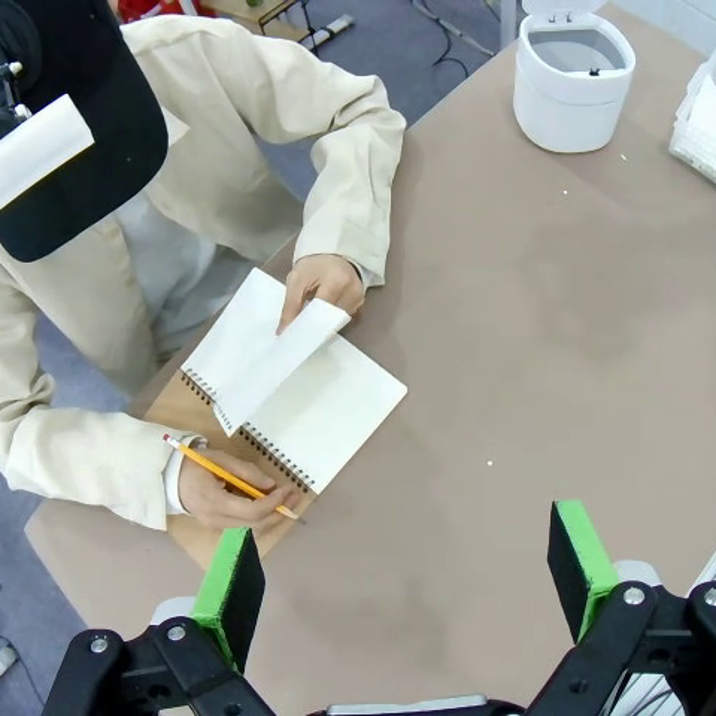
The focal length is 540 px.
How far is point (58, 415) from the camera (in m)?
0.53
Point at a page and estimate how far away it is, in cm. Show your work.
Location: (276, 345)
Endpoints: (221, 416), (336, 308)
Apparent size = √((336 − 221)² + (416 − 308)²) = 158 px
True size ≈ 15.1 cm
Depth = focal length × true size ÷ apparent size = 540 × 15.1 ÷ 158 = 51.6 cm
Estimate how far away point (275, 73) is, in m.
0.53
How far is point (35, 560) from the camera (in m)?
1.41
